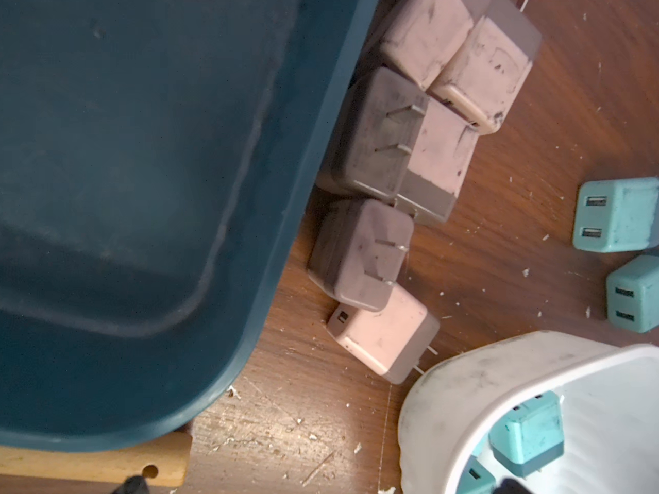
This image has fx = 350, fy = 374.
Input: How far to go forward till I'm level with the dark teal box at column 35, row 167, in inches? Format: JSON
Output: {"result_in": 3.0}
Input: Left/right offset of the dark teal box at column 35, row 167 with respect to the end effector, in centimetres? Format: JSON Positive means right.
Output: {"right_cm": -11.0}
